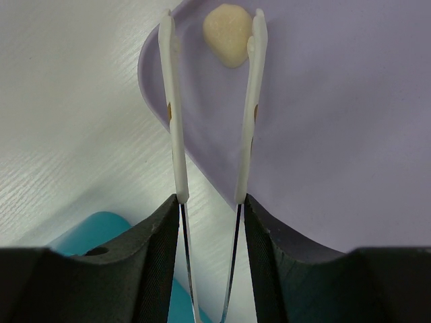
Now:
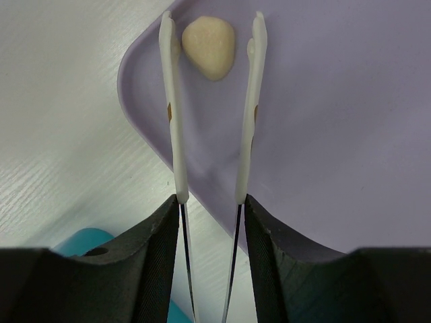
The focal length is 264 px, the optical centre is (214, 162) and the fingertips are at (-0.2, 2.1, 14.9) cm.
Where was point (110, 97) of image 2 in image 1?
[129, 82]
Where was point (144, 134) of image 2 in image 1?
[161, 118]
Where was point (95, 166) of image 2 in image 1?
[112, 150]
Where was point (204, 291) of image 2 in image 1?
[211, 278]
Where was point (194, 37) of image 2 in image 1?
[215, 24]
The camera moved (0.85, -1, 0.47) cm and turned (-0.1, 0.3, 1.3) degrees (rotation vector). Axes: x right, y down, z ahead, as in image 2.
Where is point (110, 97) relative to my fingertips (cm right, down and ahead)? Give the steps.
In image 1: (129, 82)
Lens distortion: small
Without the rotation = (129, 82) rotated by (0.1, -0.3, -1.3) degrees = (126, 83)
Parallax in x = 126 - 110 = 16 px
Pixels from centre = 126 - 214 = -88 px
Depth = (focal length * move right - pixels from centre * move ahead) / parallax = (264 * 0.85 - (-88) * 0.47) / 16 = (224.4 - (-41.36)) / 16 = 265.76 / 16 = 16.6 cm
Right of the camera = (x - centre x) * depth / focal length = (110 - 214) * 16.6 / 264 = -6.5 cm
Down from the camera = (y - centre y) * depth / focal length = (97 - 162) * 16.6 / 264 = -4.1 cm
Offset = (right, down, depth) - fingertips = (-6.5, -4.1, 16.6) - (-0.2, 2.1, 14.9) = (-6.3, -6.2, 1.7) cm
If I closed now, would that point be between the fingertips? no
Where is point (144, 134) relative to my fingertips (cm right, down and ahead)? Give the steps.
In image 1: (161, 118)
Lens distortion: small
Without the rotation = (161, 118) rotated by (0.1, -0.3, -1.3) degrees = (159, 119)
Parallax in x = 159 - 144 = 15 px
Pixels from centre = 159 - 214 = -55 px
Depth = (focal length * move right - pixels from centre * move ahead) / parallax = (264 * 0.85 - (-55) * 0.47) / 15 = (224.4 - (-25.85)) / 15 = 250.25 / 15 = 16.7 cm
Right of the camera = (x - centre x) * depth / focal length = (144 - 214) * 16.7 / 264 = -4.4 cm
Down from the camera = (y - centre y) * depth / focal length = (134 - 162) * 16.7 / 264 = -1.8 cm
Offset = (right, down, depth) - fingertips = (-4.4, -1.8, 16.7) - (-0.2, 2.1, 14.9) = (-4.2, -3.9, 1.8) cm
If I closed now, would that point be between the fingertips? no
